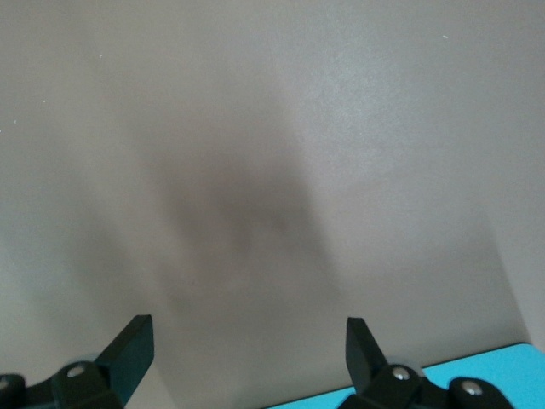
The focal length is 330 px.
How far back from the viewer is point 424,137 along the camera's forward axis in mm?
262

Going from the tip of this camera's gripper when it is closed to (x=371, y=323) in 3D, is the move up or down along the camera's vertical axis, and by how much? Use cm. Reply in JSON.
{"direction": "down", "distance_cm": 4.7}

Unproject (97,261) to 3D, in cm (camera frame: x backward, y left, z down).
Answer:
(-30.2, 16.3, 5.1)

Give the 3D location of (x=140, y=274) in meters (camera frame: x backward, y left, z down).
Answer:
(-0.302, 0.123, 0.064)

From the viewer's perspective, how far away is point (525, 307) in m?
0.286

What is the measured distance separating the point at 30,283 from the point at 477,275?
0.410m

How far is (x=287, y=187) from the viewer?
277mm

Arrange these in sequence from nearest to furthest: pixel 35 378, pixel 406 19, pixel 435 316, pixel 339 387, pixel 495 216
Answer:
pixel 406 19 → pixel 495 216 → pixel 435 316 → pixel 339 387 → pixel 35 378

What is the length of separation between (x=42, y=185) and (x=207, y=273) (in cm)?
16.6

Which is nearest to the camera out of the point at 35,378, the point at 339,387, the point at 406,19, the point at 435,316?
the point at 406,19

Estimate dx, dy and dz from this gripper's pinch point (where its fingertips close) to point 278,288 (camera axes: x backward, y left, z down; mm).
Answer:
(-133, -15, 15)

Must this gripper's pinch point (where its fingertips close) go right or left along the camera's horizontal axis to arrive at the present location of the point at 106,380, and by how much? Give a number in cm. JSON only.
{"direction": "left", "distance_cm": 4.6}

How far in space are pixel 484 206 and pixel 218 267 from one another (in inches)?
9.14

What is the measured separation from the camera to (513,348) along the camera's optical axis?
0.286 metres

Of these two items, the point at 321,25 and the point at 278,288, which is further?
the point at 278,288

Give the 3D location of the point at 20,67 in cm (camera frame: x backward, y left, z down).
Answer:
(-27.0, 21.0, -11.4)

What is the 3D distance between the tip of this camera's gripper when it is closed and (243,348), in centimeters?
16.7

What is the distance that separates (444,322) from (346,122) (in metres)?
0.199

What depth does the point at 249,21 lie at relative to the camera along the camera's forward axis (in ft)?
0.828

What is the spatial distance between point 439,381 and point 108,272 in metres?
0.309

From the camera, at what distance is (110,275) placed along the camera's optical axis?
0.304 m

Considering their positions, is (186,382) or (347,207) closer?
(347,207)

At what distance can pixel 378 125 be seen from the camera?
0.860 feet

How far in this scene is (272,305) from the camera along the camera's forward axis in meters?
0.300

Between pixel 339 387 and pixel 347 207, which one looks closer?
pixel 347 207

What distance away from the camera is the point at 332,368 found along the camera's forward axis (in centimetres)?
31.0

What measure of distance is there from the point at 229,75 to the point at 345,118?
0.098m
